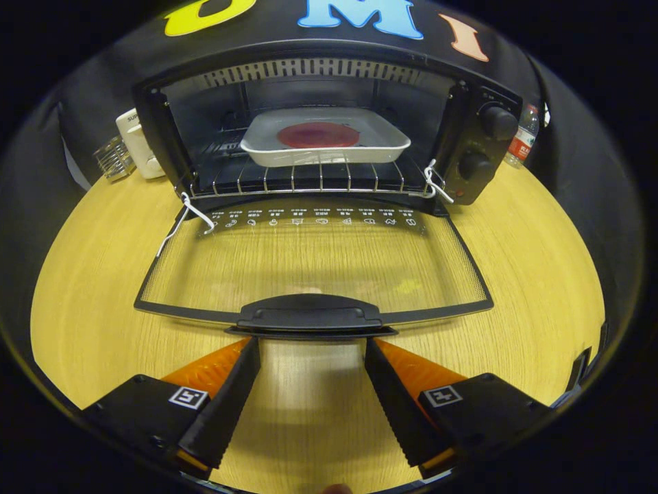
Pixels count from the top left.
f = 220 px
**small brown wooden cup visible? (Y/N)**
N

